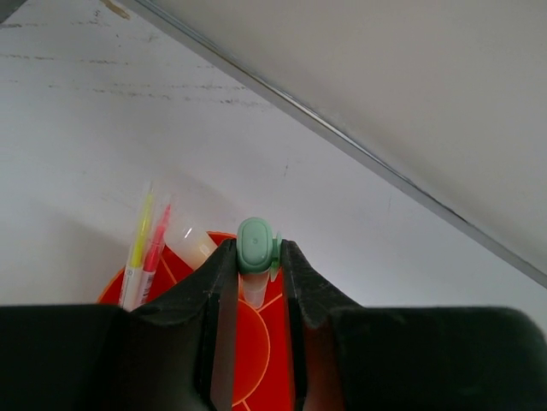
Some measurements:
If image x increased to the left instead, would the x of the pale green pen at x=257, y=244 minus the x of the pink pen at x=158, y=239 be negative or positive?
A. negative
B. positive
A. negative
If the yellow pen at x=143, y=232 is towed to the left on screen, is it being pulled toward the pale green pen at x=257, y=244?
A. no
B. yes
A. no
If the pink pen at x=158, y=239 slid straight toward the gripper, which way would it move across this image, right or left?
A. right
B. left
A. right
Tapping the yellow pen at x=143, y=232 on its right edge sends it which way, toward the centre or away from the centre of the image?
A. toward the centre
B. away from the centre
B. away from the centre
